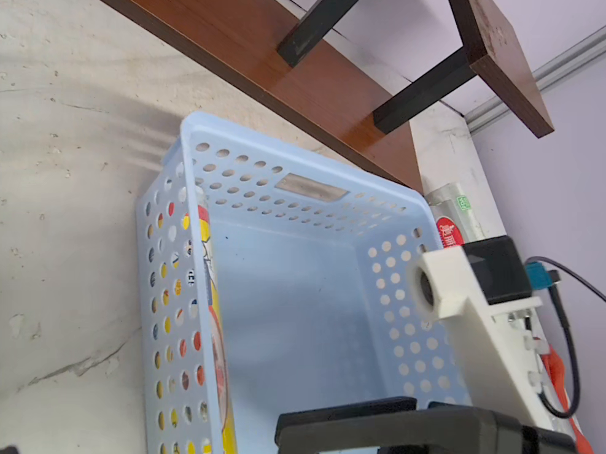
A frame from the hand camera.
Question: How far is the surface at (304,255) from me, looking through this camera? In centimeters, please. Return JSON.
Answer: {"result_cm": 37.6}

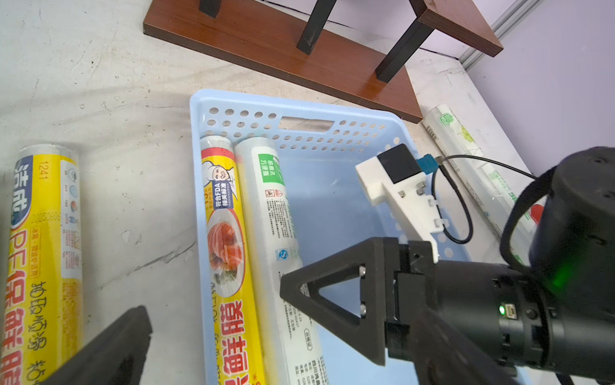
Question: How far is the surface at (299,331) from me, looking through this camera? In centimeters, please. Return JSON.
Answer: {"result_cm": 22.0}

